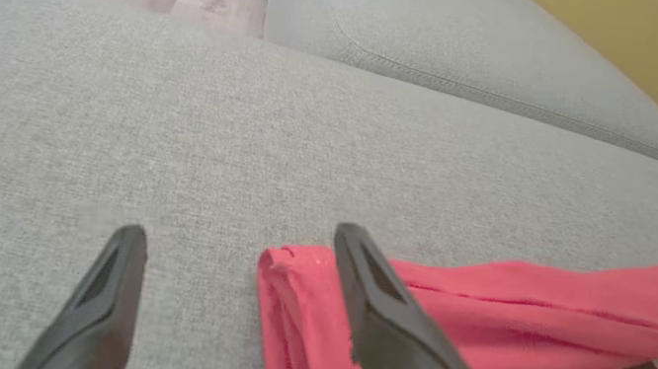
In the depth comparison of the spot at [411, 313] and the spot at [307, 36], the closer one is the spot at [411, 313].
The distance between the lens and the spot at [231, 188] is 20.2 cm.
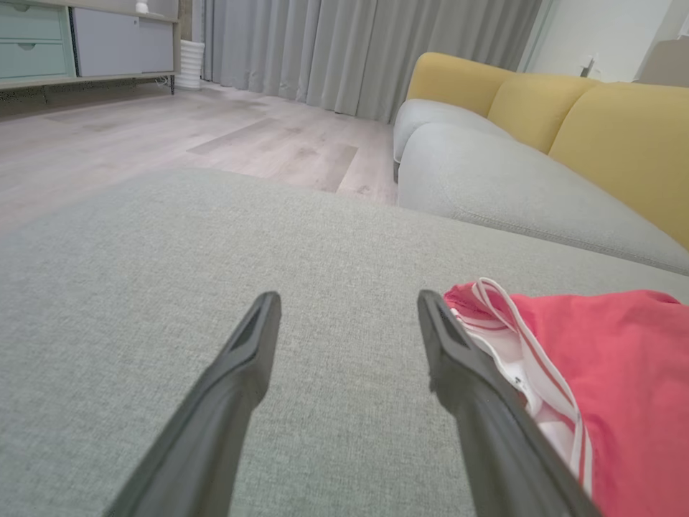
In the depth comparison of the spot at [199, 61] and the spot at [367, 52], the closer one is the spot at [199, 61].
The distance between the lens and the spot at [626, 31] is 169.2 cm.
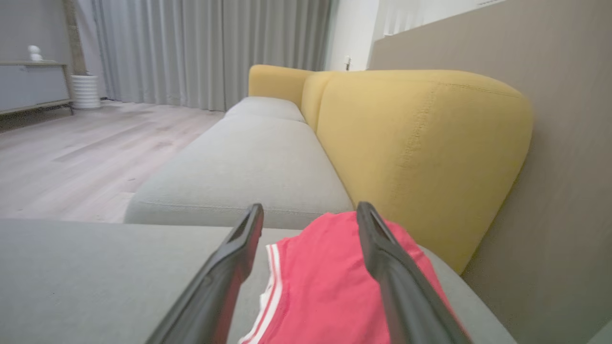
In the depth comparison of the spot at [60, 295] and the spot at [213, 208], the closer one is the spot at [60, 295].
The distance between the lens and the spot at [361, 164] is 66.8 cm.
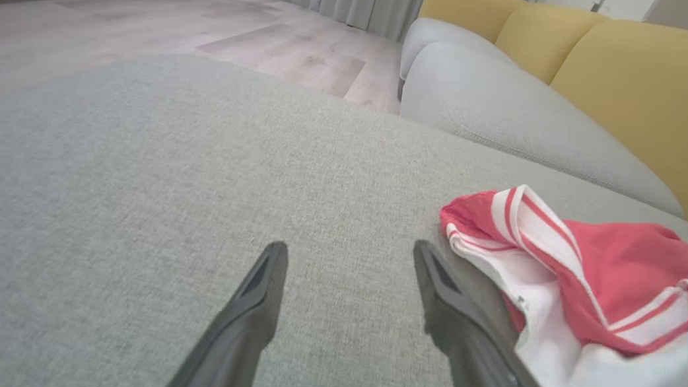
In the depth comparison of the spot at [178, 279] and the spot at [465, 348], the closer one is the spot at [465, 348].
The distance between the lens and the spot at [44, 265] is 13.8 cm.
